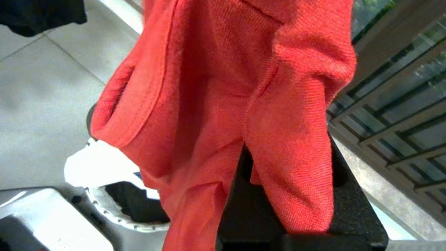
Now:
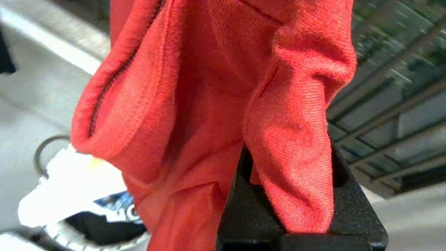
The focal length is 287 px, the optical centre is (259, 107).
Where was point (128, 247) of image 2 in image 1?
[162, 229]
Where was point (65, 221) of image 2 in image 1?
[104, 188]
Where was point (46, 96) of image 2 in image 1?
[108, 63]
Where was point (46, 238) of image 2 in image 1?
[87, 201]
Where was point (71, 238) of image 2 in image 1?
[108, 208]
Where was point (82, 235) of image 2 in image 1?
[119, 207]
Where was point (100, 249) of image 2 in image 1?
[134, 226]
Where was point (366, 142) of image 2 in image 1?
[440, 165]
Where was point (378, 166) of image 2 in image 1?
out of view
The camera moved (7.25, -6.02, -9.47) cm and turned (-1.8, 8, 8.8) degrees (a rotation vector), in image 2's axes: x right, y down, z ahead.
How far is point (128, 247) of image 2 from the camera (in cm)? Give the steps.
In image 1: (162, 229)
Lens distortion: small
Without the rotation = (162, 229) rotated by (1.8, -8, -8.8) degrees = (137, 242)
Parallax in x = 137 - 128 = 9 px, too small to triangulate
Depth: about 76.5 cm
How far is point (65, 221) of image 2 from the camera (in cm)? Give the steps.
In image 1: (104, 188)
Lens distortion: small
Without the rotation = (104, 188) rotated by (1.8, -8, -8.8) degrees = (65, 213)
Parallax in y = 213 - 221 = -8 px, too small to triangulate
Depth: about 80.4 cm
